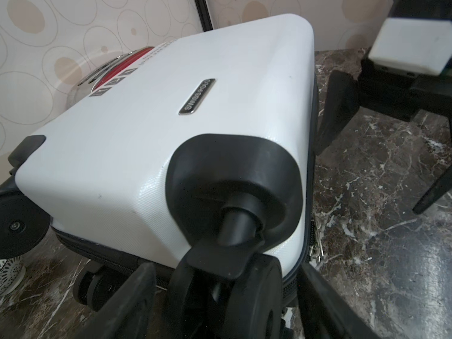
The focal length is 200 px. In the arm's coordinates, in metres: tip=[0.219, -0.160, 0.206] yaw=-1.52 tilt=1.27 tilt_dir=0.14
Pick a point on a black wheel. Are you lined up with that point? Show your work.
Black wheel: pixel (9, 226)
Going straight down, the gripper lands at: (226, 272)
Offset right in the picture ≈ -0.228 m
Offset up in the picture ≈ 0.065 m
Picture right, in the arm's axes = (cos(yaw), sin(yaw)) = (cos(-1.52), sin(-1.52)) = (0.051, -0.999)
Picture up, in the arm's axes = (-sin(yaw), cos(yaw)) = (0.999, 0.051)
Move = offset right × picture right + offset up × picture up = -0.228 × (0.051, -0.999) + 0.065 × (0.999, 0.051) = (0.053, 0.231) m
New position = tip + move = (0.219, -0.160) + (0.053, 0.231) = (0.272, 0.071) m
Length of the move = √(0.053² + 0.231²) = 0.237 m
Lined up (within 0.02 m)? 0.237 ≥ 0.02, so no
